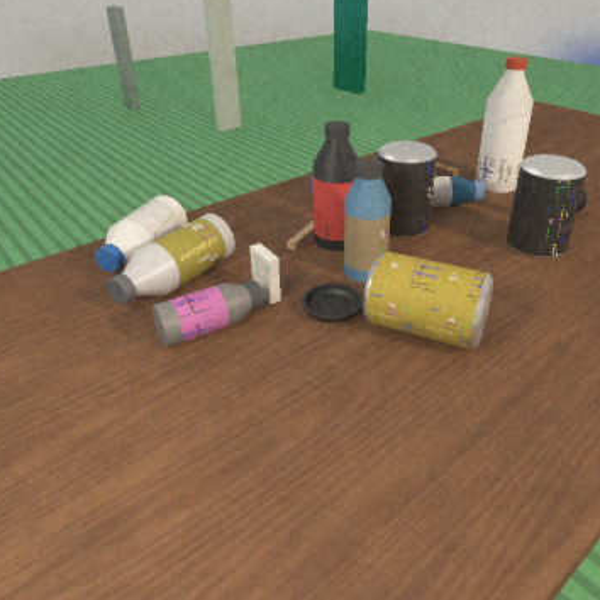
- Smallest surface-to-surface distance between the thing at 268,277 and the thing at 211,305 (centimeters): 1.4
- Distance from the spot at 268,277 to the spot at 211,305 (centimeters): 7.3
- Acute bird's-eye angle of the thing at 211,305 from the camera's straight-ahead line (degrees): 62
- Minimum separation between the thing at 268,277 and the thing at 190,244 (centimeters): 5.4
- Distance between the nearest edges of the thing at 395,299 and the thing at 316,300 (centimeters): 1.2
